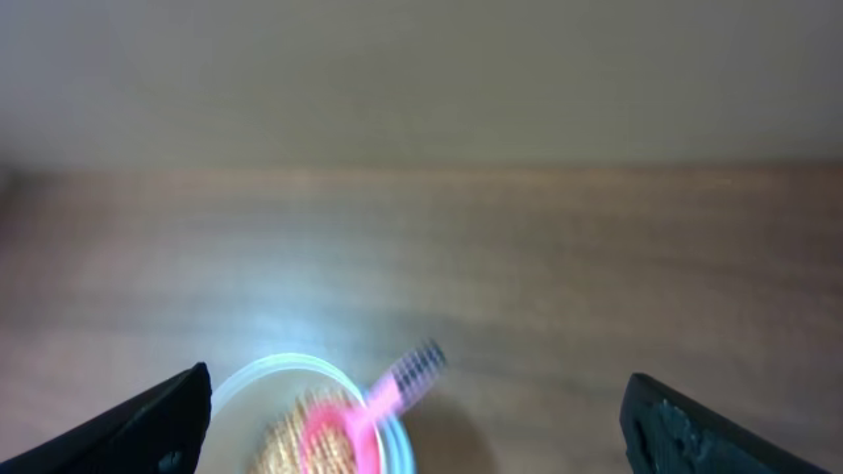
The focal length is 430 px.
Is the gripper going to be short of the scoop even after moving 300 millimeters in the direction it points?
no
Looking at the image, is the scoop situated on the gripper's left or right? Use a full sentence.
The scoop is positioned to the gripper's left.
